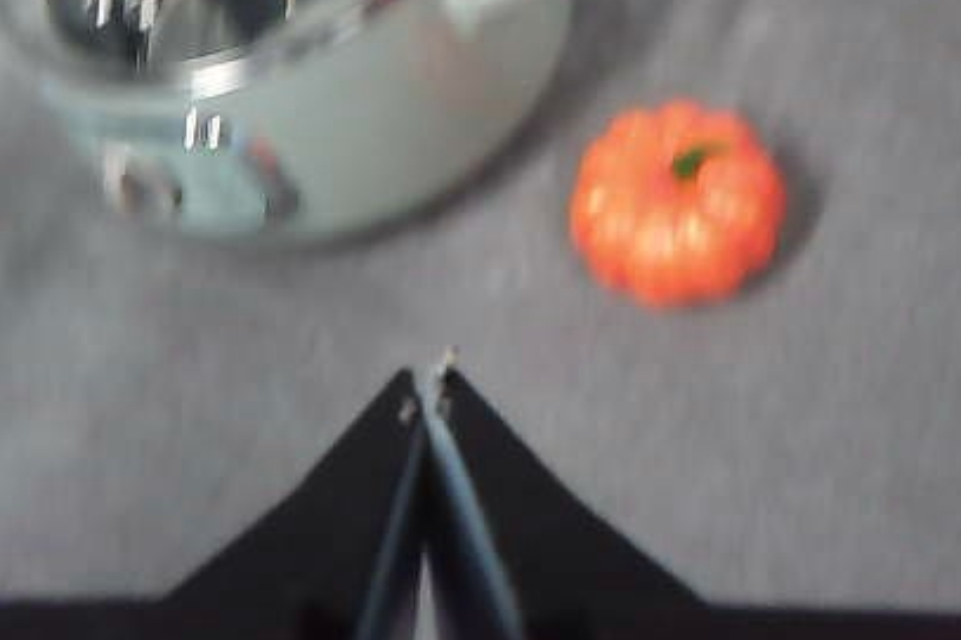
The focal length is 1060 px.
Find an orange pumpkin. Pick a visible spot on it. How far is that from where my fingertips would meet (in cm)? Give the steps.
Where the fingertips would meet: pixel (426, 395), depth ≈ 13.4 cm
Orange pumpkin: pixel (678, 199), depth ≈ 40.2 cm
Forward = object depth − fingertip depth = 40.2 − 13.4 = 26.8 cm
Right of the fingertips ≈ 9.5 cm
Down from the fingertips ≈ -2.2 cm
Straight-line distance = √(forward² + right² + down²) = √(26.8² + 9.5² + (-2.2)²) = 28.5 cm
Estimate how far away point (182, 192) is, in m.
0.442
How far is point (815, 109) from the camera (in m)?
0.465
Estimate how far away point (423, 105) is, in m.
0.429
